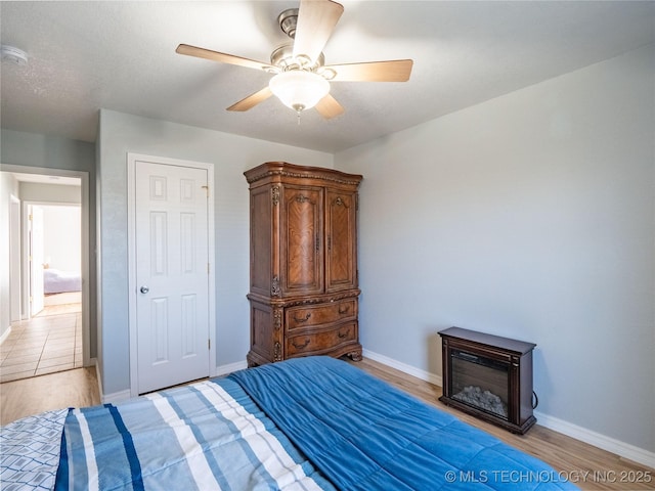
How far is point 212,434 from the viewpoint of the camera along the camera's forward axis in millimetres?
1230

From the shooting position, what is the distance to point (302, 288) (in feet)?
10.8

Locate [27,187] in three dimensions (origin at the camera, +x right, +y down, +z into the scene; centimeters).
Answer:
(-509, -98, 559)

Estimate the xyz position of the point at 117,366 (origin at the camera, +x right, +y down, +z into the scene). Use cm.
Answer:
(-181, 104, 283)

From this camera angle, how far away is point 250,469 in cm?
105

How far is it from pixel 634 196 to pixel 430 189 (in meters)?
1.45

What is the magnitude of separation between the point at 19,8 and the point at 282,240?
222 cm

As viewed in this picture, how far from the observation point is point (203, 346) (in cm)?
327

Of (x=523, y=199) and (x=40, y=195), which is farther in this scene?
(x=40, y=195)

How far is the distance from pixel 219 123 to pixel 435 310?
2.70 meters

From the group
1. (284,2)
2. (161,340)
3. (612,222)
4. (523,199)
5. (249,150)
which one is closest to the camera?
(284,2)

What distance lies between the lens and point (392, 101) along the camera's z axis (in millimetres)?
2676

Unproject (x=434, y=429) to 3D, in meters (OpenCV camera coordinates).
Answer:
(0.41, 0.70, 1.25)

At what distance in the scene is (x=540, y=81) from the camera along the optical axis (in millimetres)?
2342

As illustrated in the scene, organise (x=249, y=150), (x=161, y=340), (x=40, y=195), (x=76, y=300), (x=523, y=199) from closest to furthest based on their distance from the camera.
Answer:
(x=523, y=199), (x=161, y=340), (x=249, y=150), (x=40, y=195), (x=76, y=300)

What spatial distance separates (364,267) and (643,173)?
2462 mm

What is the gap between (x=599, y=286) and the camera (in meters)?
2.12

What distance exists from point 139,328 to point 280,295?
1.27 meters

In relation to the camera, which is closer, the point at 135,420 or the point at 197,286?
the point at 135,420

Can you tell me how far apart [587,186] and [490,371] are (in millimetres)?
1439

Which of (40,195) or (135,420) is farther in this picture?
(40,195)

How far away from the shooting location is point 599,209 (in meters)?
2.13

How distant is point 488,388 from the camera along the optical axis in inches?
96.8
